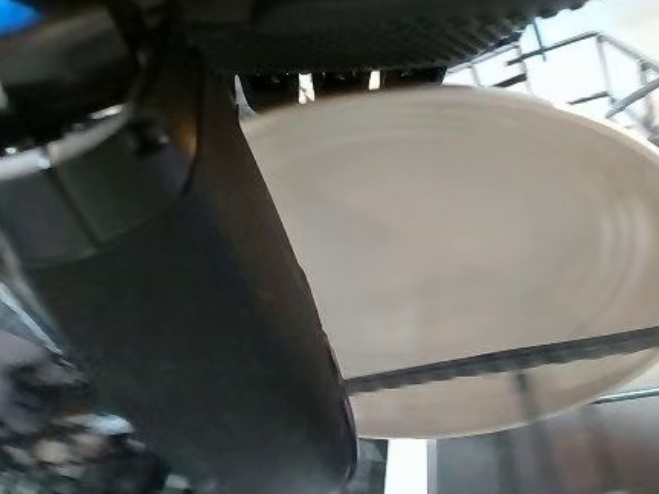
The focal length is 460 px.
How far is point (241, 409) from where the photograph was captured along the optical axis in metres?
0.08

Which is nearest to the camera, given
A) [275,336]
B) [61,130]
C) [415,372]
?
[61,130]

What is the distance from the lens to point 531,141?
11.6 centimetres

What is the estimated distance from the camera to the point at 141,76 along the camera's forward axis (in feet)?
0.15

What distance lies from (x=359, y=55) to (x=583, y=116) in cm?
6.6

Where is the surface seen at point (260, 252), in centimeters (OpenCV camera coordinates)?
(-1.0, 0.1, 6.5)

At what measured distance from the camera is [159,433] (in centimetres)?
7.5

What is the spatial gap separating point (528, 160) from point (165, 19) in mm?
97

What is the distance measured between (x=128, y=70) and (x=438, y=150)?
0.08 metres

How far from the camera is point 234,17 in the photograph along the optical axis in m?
0.06

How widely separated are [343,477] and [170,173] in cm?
8.4

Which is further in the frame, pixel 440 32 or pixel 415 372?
pixel 415 372

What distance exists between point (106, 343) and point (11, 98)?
0.107 feet

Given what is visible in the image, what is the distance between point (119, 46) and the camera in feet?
0.15

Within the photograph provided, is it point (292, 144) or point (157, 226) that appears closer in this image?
point (157, 226)

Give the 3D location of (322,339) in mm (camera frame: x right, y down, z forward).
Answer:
(-1, 18, 88)

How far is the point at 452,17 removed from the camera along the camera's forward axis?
61mm

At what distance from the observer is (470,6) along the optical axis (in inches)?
2.33

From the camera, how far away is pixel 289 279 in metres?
0.07

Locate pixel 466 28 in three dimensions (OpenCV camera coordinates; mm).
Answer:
(19, -30, 65)

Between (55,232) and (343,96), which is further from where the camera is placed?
(343,96)

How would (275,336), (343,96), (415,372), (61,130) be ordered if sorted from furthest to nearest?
(415,372) > (343,96) > (275,336) > (61,130)
